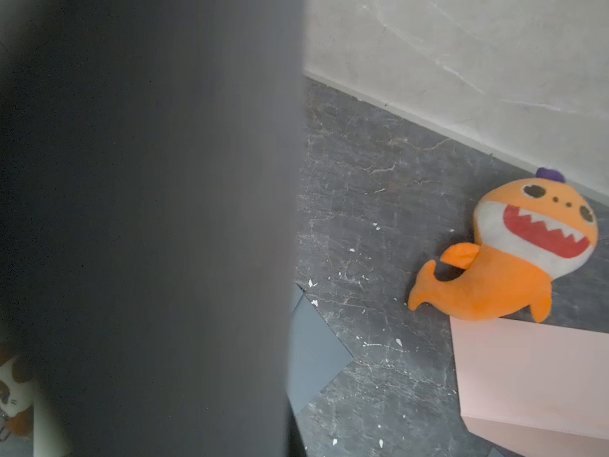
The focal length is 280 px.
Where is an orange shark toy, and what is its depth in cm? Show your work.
Location: (535, 223)
Opposite edges: (461, 318), (574, 189)
Span in pixels = sqrt((574 - 461)**2 + (318 - 189)**2) = 171 px
Real span ~ 19.4 cm
Depth = focal length * real span / span in pixels = 280 * 19.4 / 171 = 31.8 cm
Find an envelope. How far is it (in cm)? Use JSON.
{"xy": [554, 397], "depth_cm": 32.5}
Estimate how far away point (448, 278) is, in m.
0.376
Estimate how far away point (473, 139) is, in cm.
47.6
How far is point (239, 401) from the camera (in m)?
0.151
